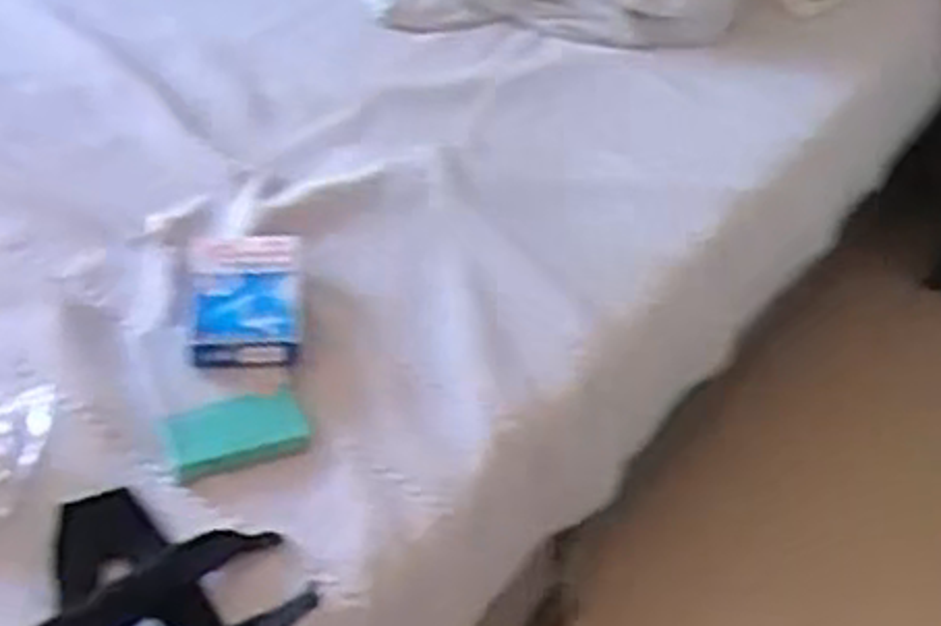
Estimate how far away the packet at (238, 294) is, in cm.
137.7
